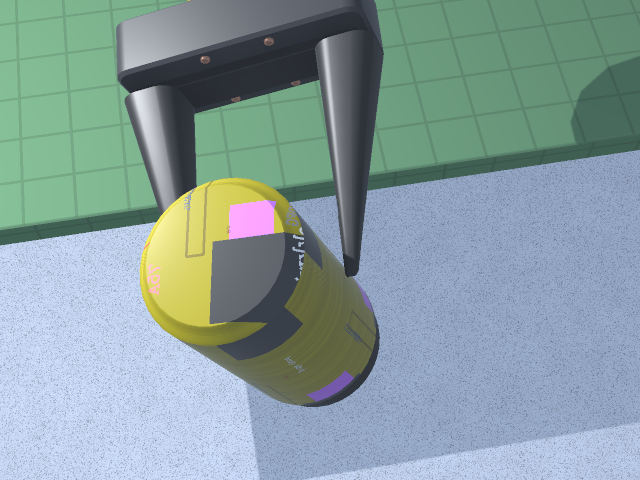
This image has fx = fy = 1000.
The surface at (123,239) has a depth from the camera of 1.67 m.
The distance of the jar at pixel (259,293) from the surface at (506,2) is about 0.67 m.
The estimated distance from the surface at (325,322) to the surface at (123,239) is 1.29 m.
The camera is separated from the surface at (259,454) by 1.50 m.
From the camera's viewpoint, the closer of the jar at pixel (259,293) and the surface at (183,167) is the jar at pixel (259,293).
